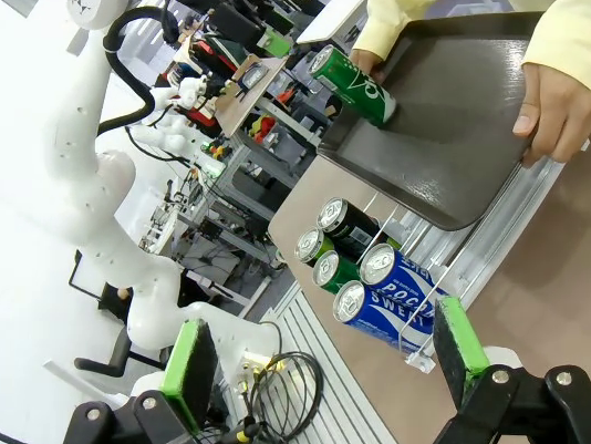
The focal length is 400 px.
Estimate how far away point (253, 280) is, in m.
3.124
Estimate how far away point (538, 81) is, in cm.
33.5
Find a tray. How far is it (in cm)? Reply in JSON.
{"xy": [447, 152], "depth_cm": 46.9}
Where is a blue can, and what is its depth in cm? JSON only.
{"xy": [391, 275], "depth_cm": 43.4}
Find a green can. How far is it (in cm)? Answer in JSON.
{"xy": [334, 269], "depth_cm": 50.9}
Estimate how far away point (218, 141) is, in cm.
282.9
